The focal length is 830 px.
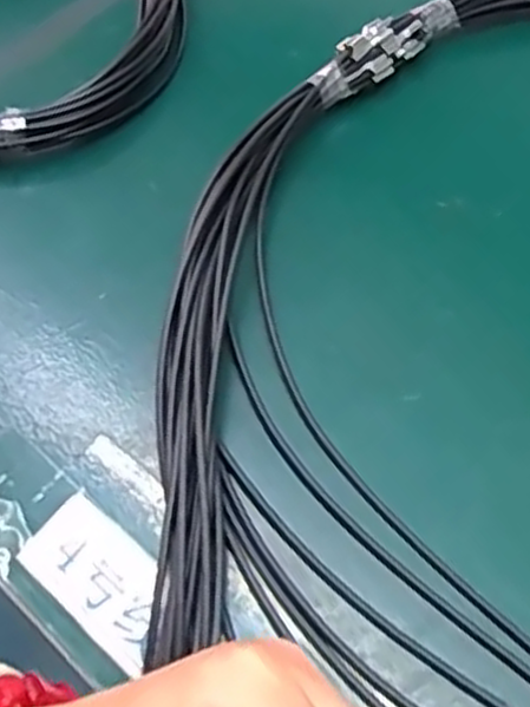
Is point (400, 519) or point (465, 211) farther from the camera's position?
point (465, 211)

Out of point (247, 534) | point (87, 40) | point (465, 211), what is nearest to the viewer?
point (247, 534)

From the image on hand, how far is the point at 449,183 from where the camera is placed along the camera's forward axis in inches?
17.47

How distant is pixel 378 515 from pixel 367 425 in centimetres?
3.9

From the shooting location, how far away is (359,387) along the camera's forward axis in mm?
388

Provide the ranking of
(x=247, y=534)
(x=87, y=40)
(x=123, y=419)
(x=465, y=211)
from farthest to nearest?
1. (x=87, y=40)
2. (x=465, y=211)
3. (x=123, y=419)
4. (x=247, y=534)

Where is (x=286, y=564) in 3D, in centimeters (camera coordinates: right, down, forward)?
(0.9, 8.0, 35.1)

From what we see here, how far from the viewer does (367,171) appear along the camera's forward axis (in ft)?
1.454

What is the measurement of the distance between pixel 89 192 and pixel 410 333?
0.192 metres

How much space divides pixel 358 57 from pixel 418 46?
0.045 meters

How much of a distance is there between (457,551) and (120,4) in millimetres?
382

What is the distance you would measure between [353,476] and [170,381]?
0.088 m

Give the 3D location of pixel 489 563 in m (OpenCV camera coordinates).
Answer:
(0.091, 0.083, 0.355)

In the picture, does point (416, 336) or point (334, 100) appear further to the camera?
point (334, 100)

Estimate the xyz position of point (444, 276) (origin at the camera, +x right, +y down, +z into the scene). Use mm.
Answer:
(91, -39, 415)

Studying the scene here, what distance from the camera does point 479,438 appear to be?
0.381m

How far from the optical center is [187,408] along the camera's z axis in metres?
0.368

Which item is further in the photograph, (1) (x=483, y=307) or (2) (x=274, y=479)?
(1) (x=483, y=307)

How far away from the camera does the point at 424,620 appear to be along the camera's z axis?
1.132 feet

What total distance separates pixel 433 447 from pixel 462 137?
187 millimetres

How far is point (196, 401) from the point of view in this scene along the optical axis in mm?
369

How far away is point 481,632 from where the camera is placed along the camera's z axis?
0.342 metres

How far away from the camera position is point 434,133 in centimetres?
46.1
